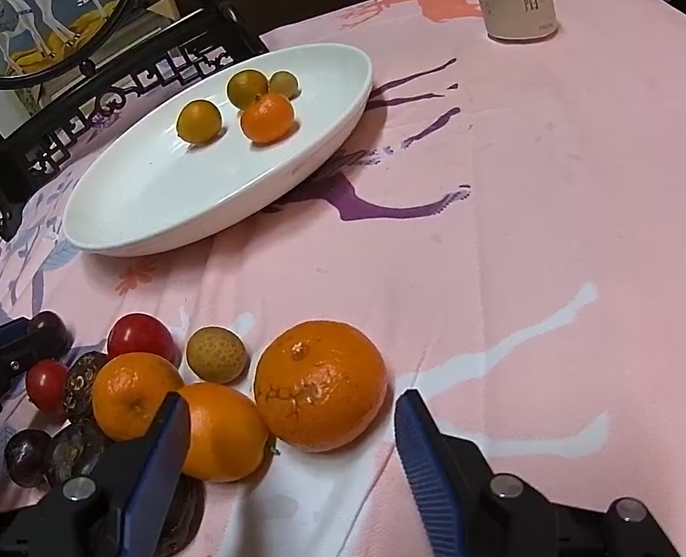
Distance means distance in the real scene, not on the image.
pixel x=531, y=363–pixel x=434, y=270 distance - 6.0 centimetres
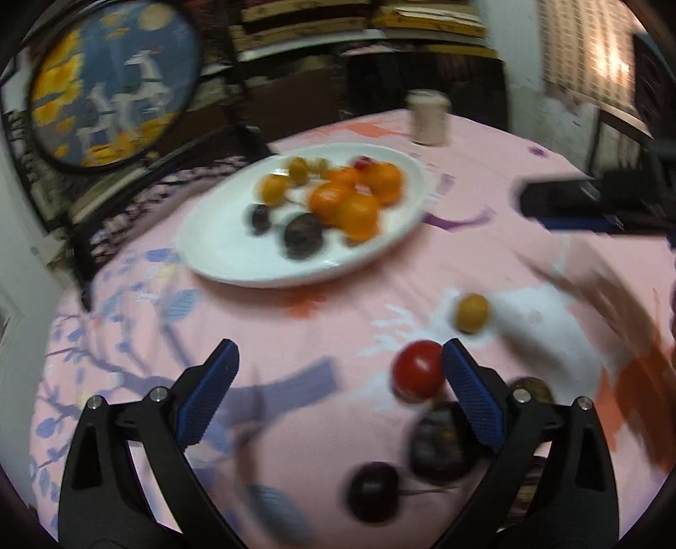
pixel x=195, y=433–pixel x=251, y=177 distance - 31.9 centimetres
